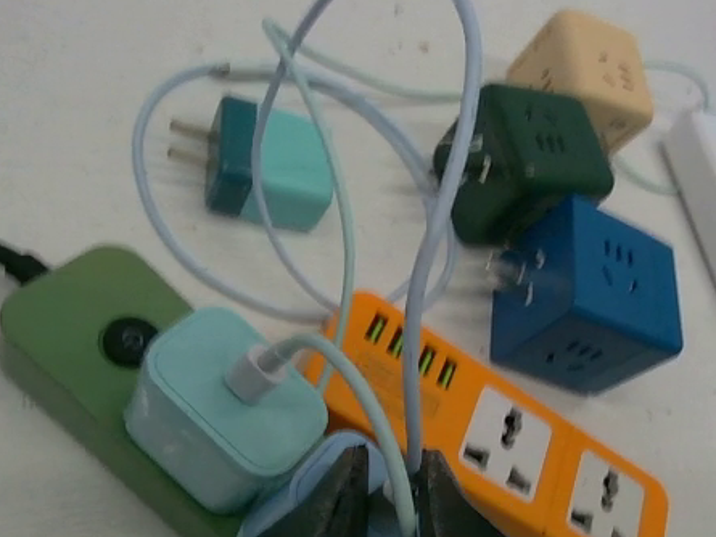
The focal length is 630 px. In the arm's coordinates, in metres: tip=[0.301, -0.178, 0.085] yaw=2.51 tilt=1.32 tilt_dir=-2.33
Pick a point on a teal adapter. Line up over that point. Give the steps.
Teal adapter: pixel (229, 449)
Going straight down, the gripper lands at: (297, 521)
Error right in the image ≈ -0.036 m
Error up in the image ≈ 0.002 m
Image right, in the arm's axes = (cos(yaw), sin(yaw)) = (cos(2.51), sin(2.51)) = (-0.807, 0.590)
Image up, in the arm's axes = (-sin(yaw), cos(yaw)) = (-0.590, -0.807)
Move = error right × image right + error up × image up = -0.036 × (-0.807, 0.590) + 0.002 × (-0.590, -0.807) = (0.028, -0.023) m
Goal = tip + move = (0.301, -0.178) + (0.028, -0.023) = (0.329, -0.201) m
Distance to move = √(0.028² + (-0.023)²) = 0.036 m
Lined up already (within 0.02 m)? 0.036 ≥ 0.02, so no
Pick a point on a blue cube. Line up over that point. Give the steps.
Blue cube: pixel (589, 315)
Going straight down, the gripper lands at: (297, 521)
Error right in the image ≈ 0.092 m
Error up in the image ≈ 0.077 m
Image right, in the arm's axes = (cos(yaw), sin(yaw)) = (cos(2.51), sin(2.51)) = (-0.807, 0.590)
Image up, in the arm's axes = (-sin(yaw), cos(yaw)) = (-0.590, -0.807)
Move = error right × image right + error up × image up = 0.092 × (-0.807, 0.590) + 0.077 × (-0.590, -0.807) = (-0.120, -0.008) m
Goal = tip + move = (0.301, -0.178) + (-0.120, -0.008) = (0.181, -0.186) m
Distance to move = √((-0.120)² + (-0.008)²) = 0.120 m
Lined up already (within 0.02 m)? 0.120 ≥ 0.02, so no
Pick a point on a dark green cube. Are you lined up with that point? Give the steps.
Dark green cube: pixel (536, 151)
Going straight down, the gripper lands at: (297, 521)
Error right in the image ≈ 0.073 m
Error up in the image ≈ 0.151 m
Image right, in the arm's axes = (cos(yaw), sin(yaw)) = (cos(2.51), sin(2.51)) = (-0.807, 0.590)
Image up, in the arm's axes = (-sin(yaw), cos(yaw)) = (-0.590, -0.807)
Move = error right × image right + error up × image up = 0.073 × (-0.807, 0.590) + 0.151 × (-0.590, -0.807) = (-0.148, -0.079) m
Goal = tip + move = (0.301, -0.178) + (-0.148, -0.079) = (0.153, -0.257) m
Distance to move = √((-0.148)² + (-0.079)²) = 0.168 m
Lined up (within 0.02 m)? 0.168 ≥ 0.02, so no
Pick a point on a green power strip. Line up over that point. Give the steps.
Green power strip: pixel (89, 315)
Going straight down, the gripper lands at: (297, 521)
Error right in the image ≈ -0.075 m
Error up in the image ≈ 0.047 m
Image right, in the arm's axes = (cos(yaw), sin(yaw)) = (cos(2.51), sin(2.51)) = (-0.807, 0.590)
Image up, in the arm's axes = (-sin(yaw), cos(yaw)) = (-0.590, -0.807)
Move = error right × image right + error up × image up = -0.075 × (-0.807, 0.590) + 0.047 × (-0.590, -0.807) = (0.033, -0.082) m
Goal = tip + move = (0.301, -0.178) + (0.033, -0.082) = (0.334, -0.260) m
Distance to move = √(0.033² + (-0.082)²) = 0.088 m
Lined up already (within 0.02 m)? 0.088 ≥ 0.02, so no
